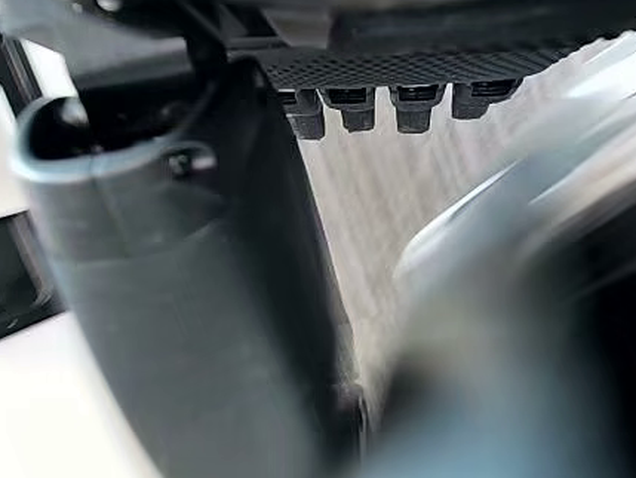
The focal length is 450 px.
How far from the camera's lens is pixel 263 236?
5.4 centimetres

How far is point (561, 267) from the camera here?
3.41 inches

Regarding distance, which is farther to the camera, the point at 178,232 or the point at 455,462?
the point at 455,462

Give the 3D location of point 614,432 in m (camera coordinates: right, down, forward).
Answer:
(0.042, 0.027, 0.059)

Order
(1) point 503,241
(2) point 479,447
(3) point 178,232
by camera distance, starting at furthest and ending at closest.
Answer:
(1) point 503,241 > (2) point 479,447 > (3) point 178,232

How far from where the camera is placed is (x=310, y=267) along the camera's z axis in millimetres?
62

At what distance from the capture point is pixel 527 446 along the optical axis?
66 mm

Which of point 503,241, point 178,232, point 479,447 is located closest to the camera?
point 178,232

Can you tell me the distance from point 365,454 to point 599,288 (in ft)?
0.175

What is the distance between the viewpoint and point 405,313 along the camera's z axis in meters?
0.096

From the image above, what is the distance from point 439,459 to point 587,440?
23 millimetres

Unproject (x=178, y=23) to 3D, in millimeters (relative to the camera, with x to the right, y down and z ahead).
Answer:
(-15, -23, 50)

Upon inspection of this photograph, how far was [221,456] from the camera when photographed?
6.3 cm

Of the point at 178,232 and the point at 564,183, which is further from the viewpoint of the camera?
the point at 564,183

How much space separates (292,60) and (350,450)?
61 mm

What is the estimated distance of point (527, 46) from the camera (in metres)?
0.057

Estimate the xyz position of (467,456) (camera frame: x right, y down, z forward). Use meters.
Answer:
(0.024, 0.035, 0.070)

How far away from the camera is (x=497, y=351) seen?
0.257 ft

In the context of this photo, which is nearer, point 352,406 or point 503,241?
point 352,406

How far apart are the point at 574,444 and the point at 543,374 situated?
12mm

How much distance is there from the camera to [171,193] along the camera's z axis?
4.7cm

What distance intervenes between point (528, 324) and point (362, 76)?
0.053 meters
